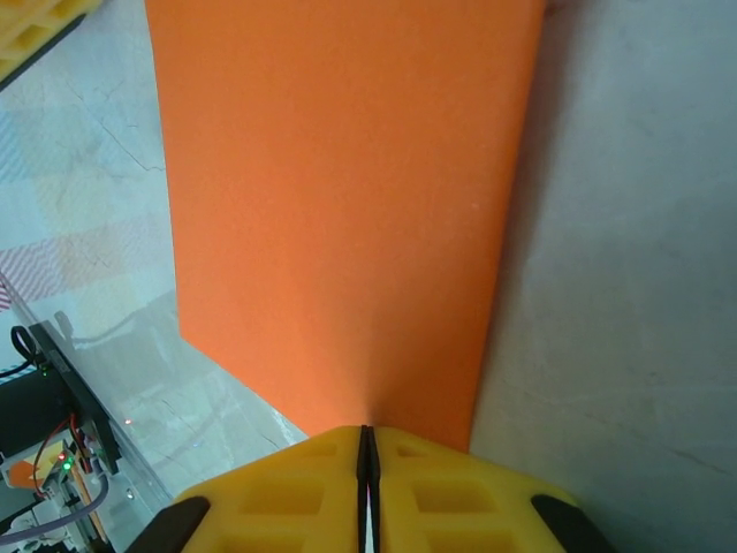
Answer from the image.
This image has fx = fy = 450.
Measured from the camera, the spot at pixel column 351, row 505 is six centimetres away.
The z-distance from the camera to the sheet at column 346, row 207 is eight centimetres.
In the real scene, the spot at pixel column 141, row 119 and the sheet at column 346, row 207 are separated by eight centimetres, point to point.
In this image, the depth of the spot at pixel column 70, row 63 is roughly fourteen centimetres.
